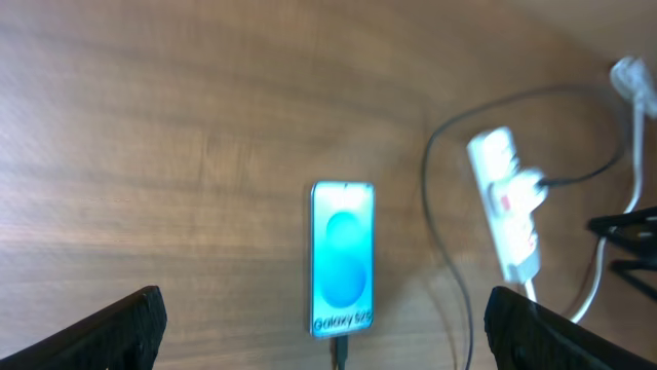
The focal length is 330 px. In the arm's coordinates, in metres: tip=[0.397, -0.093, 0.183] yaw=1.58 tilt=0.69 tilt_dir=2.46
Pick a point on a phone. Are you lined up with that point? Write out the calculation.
Phone: pixel (341, 199)
Spot straight below the gripper: (211, 238)
Gap right in the picture ≈ 0.121 m
Gap up in the picture ≈ 0.034 m
Picture right, in the arm's axes = (cos(yaw), sin(yaw)) = (cos(1.58), sin(1.58)) = (-0.009, 1.000)
Picture up, in the arm's axes = (-sin(yaw), cos(yaw)) = (-1.000, -0.009)
Move = gap right × picture right + gap up × picture up = 0.121 × (-0.009, 1.000) + 0.034 × (-1.000, -0.009) = (-0.035, 0.121) m
New position = tip + move = (0.397, -0.093) + (-0.035, 0.121) = (0.362, 0.028) m
Distance to move = √((-0.035)² + 0.121²) = 0.126 m
Lined up (within 0.02 m)? 0.126 ≥ 0.02, so no
